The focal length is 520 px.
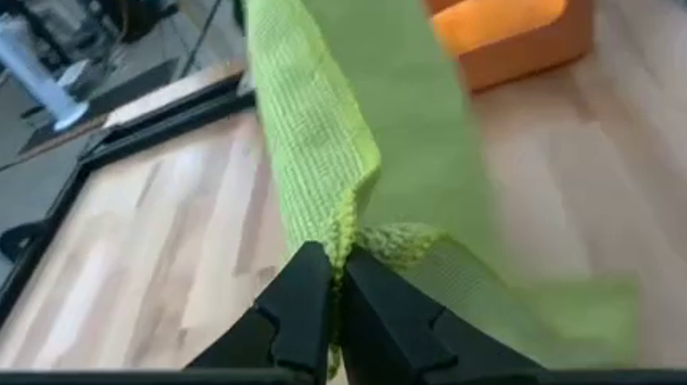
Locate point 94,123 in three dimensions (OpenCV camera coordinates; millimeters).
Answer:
(-1629, -453, 3198)

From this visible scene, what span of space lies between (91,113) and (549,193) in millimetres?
3564

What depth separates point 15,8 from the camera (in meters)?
3.344

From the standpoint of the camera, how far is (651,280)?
11.76 inches

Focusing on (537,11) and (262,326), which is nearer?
(262,326)

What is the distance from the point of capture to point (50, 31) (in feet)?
11.783

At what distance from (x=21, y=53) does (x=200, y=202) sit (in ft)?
11.433

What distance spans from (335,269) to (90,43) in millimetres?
4346

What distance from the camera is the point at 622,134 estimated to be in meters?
0.377

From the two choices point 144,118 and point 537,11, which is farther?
point 144,118

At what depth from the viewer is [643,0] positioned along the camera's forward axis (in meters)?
0.465

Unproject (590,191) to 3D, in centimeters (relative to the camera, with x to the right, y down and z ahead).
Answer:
(15.9, -0.1, 35.4)

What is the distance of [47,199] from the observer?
2.719m

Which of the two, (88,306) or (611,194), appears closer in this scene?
(611,194)

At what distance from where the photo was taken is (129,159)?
70.0 centimetres

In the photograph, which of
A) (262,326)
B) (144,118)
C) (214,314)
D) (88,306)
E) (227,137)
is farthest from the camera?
(144,118)

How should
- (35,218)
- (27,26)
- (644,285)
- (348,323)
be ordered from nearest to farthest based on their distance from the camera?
(348,323) → (644,285) → (35,218) → (27,26)

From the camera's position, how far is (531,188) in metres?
0.377

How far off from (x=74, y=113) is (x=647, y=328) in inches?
151.27

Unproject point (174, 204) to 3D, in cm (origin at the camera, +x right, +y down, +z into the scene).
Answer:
(-19.2, 1.4, 56.8)

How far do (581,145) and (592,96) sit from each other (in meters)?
0.052

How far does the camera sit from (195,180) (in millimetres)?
586

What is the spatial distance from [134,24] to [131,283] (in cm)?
393.3
